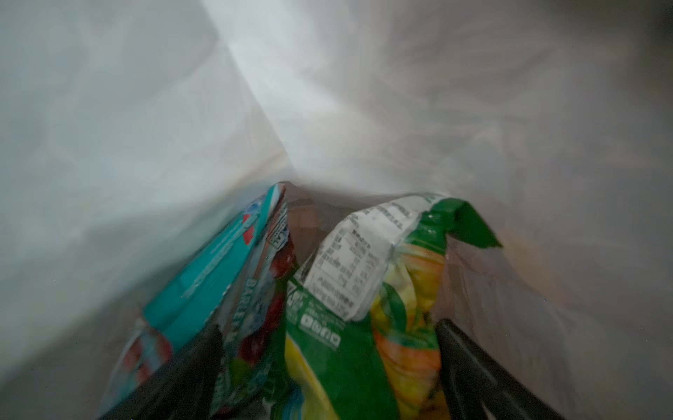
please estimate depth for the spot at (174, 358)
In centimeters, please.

7.3 cm

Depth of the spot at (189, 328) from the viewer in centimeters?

10.2 cm

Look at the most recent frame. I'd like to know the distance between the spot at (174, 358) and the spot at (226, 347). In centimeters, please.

4.1 cm

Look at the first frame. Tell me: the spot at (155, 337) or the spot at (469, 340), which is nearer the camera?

the spot at (469, 340)

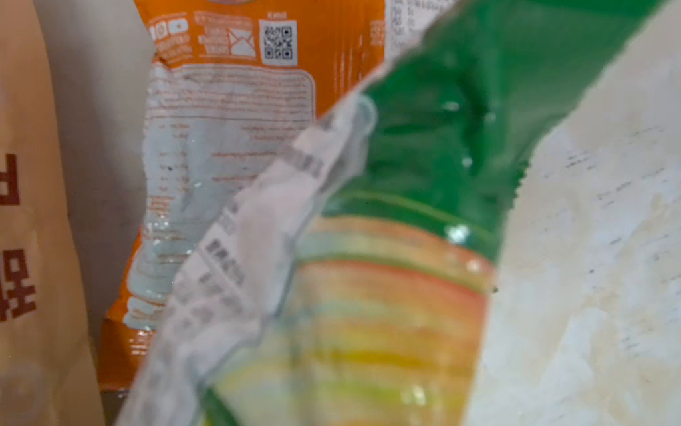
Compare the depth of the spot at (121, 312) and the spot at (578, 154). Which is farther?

the spot at (578, 154)

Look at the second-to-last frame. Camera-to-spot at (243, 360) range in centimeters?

11.6 cm

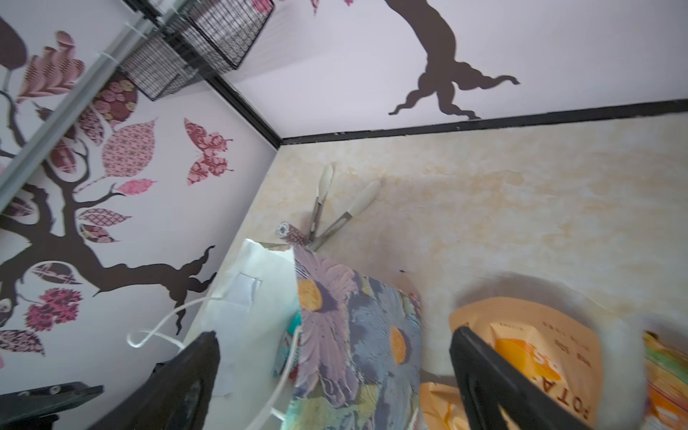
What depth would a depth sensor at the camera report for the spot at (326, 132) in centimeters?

75.9 cm

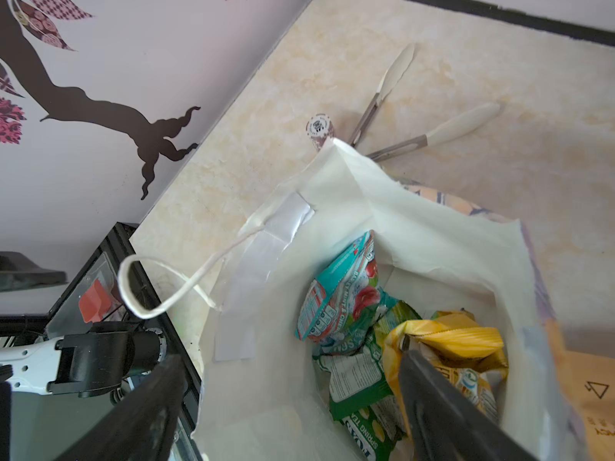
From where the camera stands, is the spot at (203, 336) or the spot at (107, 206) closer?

the spot at (203, 336)

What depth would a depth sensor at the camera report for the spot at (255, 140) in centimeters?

50.8 cm

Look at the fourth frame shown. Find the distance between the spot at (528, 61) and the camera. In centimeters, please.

36.9 cm

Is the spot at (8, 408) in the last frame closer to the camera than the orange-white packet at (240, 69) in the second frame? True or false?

false

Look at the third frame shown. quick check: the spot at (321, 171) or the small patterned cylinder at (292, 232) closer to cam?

the small patterned cylinder at (292, 232)

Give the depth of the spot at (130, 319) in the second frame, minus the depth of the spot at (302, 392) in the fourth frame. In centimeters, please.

-14.8 cm

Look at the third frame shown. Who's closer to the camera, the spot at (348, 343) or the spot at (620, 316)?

the spot at (348, 343)

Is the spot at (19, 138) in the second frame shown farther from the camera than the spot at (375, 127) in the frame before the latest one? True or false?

false

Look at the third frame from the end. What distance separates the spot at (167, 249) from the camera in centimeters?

11.5 cm

